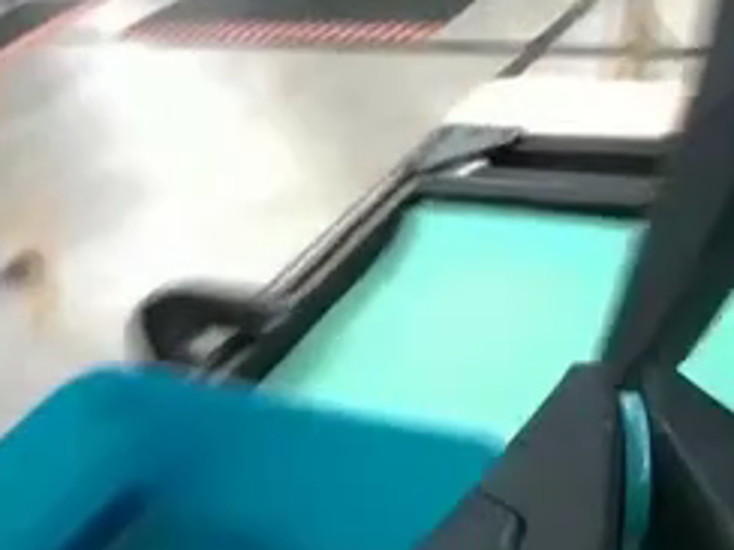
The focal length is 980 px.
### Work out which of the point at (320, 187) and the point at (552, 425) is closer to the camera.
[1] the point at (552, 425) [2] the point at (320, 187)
[1] the point at (552, 425)

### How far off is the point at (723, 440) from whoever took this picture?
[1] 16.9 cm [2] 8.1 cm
[2] 8.1 cm

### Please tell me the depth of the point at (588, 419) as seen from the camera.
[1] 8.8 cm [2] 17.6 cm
[1] 8.8 cm

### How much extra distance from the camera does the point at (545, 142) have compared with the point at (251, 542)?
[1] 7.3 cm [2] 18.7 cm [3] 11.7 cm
[2] 18.7 cm

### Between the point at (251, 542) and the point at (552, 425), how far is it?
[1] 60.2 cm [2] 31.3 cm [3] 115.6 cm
[2] 31.3 cm

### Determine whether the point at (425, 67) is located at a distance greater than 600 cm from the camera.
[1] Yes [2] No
[2] No

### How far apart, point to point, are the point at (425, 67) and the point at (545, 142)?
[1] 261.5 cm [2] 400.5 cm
[1] 261.5 cm

